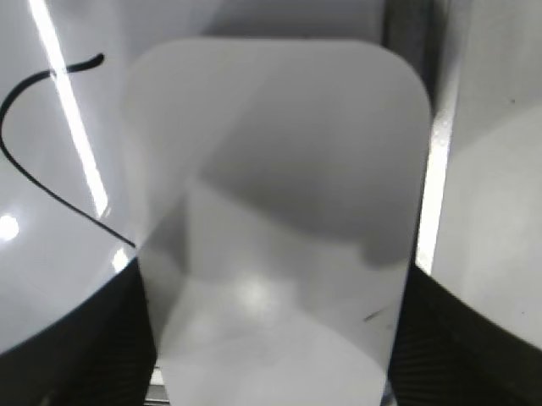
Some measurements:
> Point column 31, row 255 or the point at pixel column 279, row 187: which one is farther away from the camera?
point column 31, row 255
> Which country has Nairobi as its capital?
Kenya
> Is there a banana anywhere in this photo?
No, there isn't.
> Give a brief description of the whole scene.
A large, blurry, pale grey shape with rounded corners fills the middle of the view, very close to the camera. Behind it are grey surfaces with bright reflections and a thin dark curved line on the left. Dark blurry shapes, probably the gripper's, show at the lower left and lower right.
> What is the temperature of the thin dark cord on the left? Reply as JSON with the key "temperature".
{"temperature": "cannot tell from the photo"}
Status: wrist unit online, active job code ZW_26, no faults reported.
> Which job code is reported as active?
ZW_26
